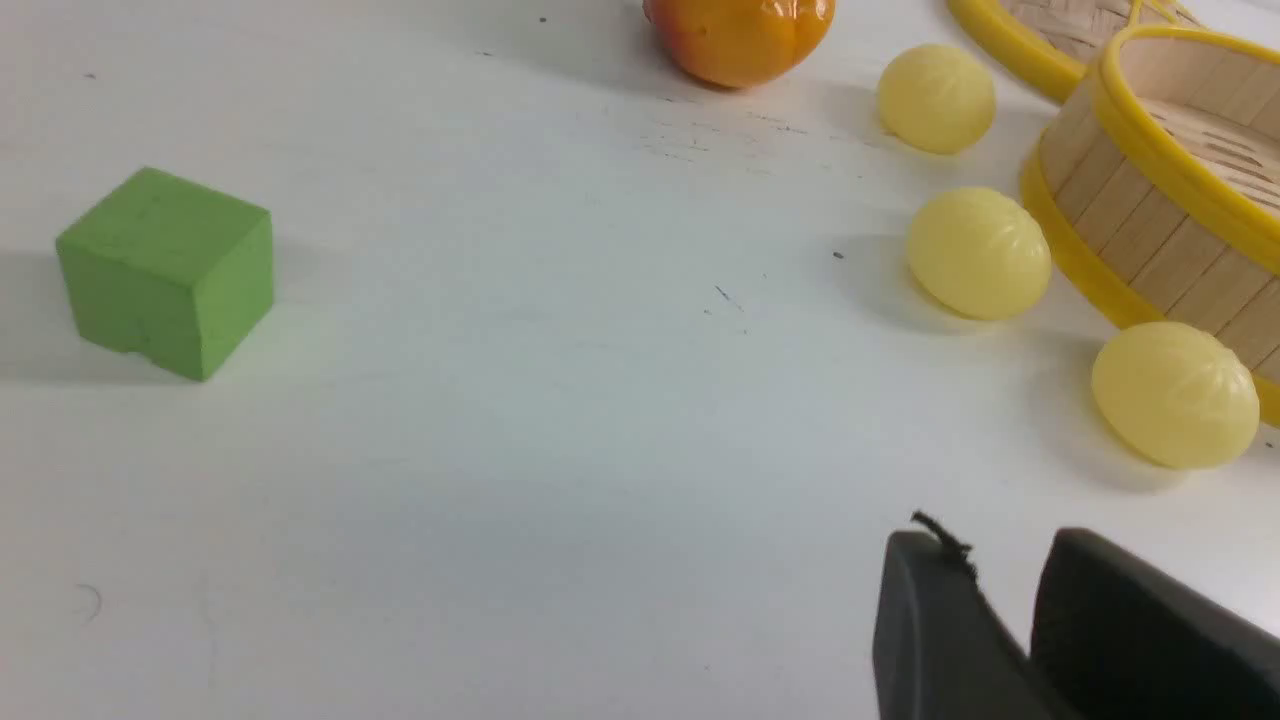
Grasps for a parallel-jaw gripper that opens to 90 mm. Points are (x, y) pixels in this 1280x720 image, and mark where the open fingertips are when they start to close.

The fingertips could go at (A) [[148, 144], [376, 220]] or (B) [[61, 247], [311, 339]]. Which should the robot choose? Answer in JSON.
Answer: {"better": "B", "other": "misses"}

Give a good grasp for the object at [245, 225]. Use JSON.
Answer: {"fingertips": [[1, 360], [316, 249]]}

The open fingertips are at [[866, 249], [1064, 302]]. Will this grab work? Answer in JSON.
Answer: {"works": true}

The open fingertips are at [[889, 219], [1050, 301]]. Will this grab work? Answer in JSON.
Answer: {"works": true}

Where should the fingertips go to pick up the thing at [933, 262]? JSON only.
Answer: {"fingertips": [[878, 221], [1054, 330]]}

